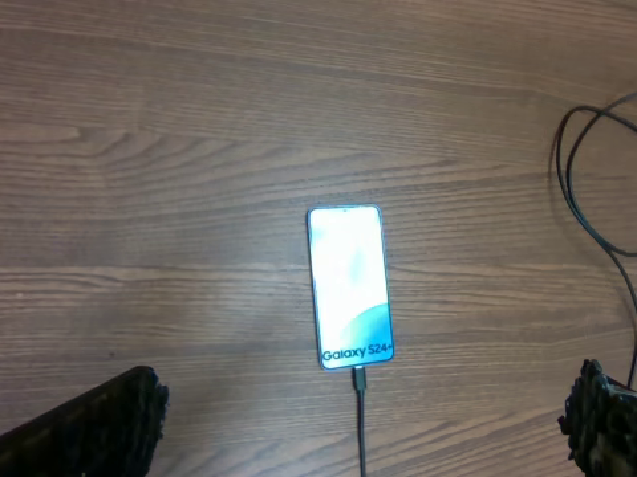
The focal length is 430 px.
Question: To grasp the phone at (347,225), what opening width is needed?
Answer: 2.9 in

